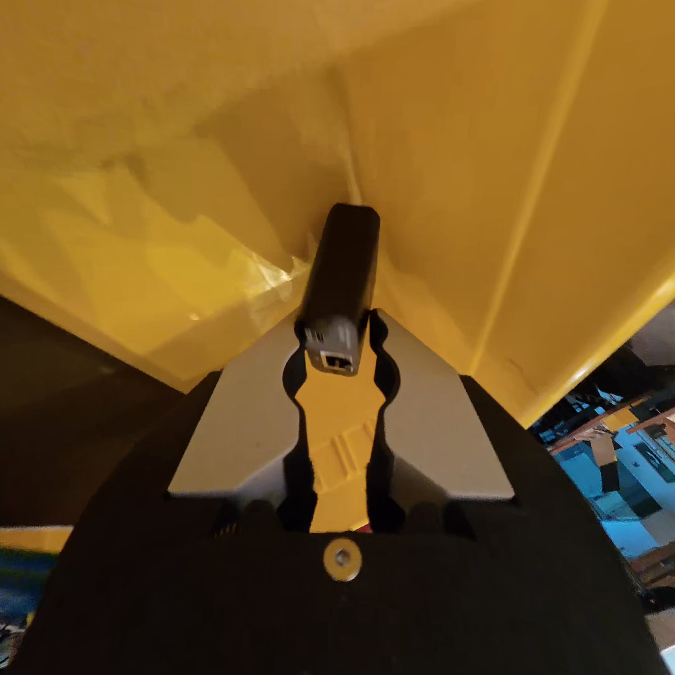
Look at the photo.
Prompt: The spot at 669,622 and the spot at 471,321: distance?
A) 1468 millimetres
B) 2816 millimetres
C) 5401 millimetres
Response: C)

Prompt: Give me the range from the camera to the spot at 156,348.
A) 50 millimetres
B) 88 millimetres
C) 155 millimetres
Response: C)

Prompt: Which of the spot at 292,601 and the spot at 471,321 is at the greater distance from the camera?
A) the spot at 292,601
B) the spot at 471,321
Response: B)

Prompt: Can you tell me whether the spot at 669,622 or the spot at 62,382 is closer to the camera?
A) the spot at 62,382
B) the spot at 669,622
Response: A)

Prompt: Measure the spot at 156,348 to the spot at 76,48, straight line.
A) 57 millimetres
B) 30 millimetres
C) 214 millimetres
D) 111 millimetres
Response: D)

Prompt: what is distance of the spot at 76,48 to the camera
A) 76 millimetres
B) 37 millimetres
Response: A)

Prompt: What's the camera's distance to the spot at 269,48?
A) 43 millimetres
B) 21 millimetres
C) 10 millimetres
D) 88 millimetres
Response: D)

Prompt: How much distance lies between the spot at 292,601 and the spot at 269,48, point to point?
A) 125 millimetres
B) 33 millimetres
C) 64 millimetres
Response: A)

